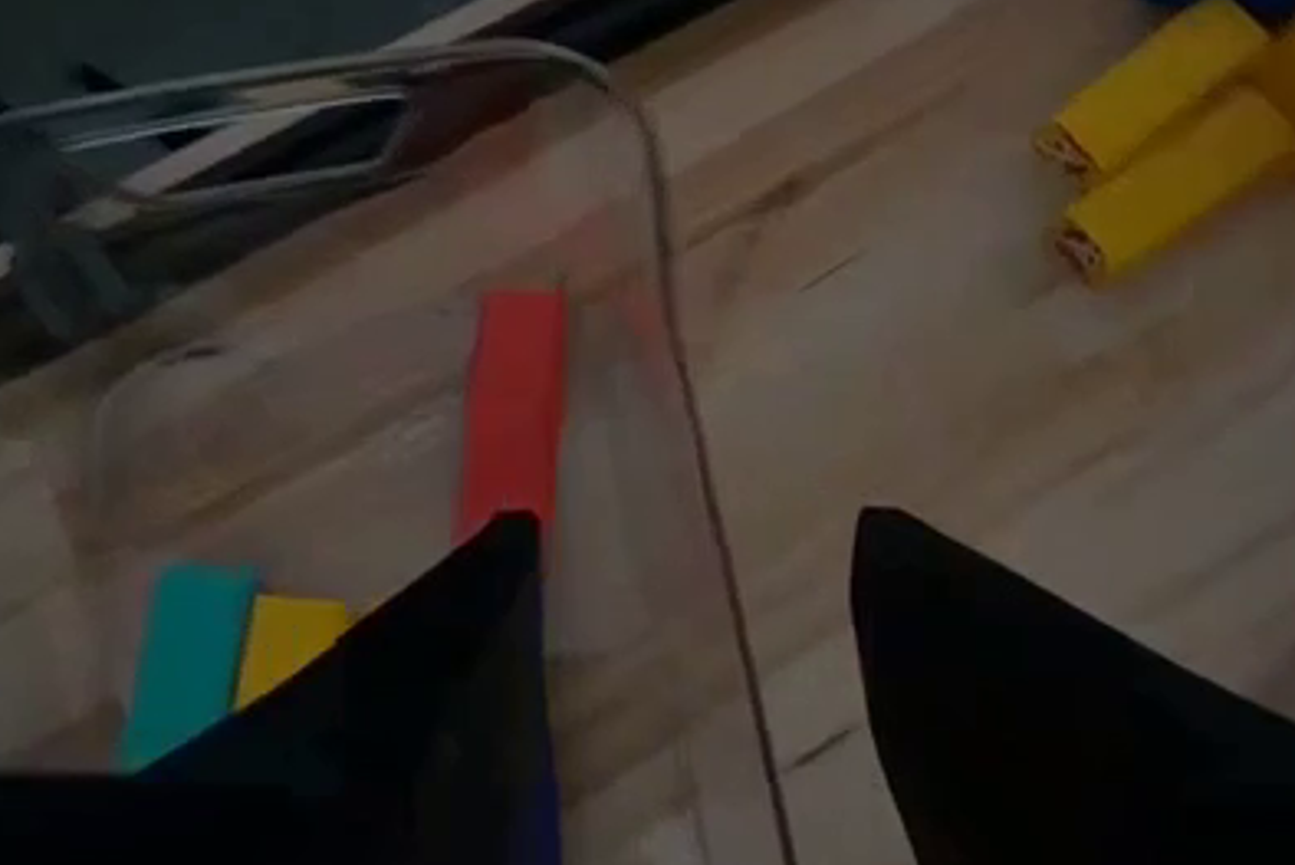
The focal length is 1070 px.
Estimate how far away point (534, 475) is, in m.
0.28
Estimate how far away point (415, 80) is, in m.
0.31
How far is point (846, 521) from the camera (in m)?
0.29
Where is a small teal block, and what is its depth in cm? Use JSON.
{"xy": [202, 593], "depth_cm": 26.8}
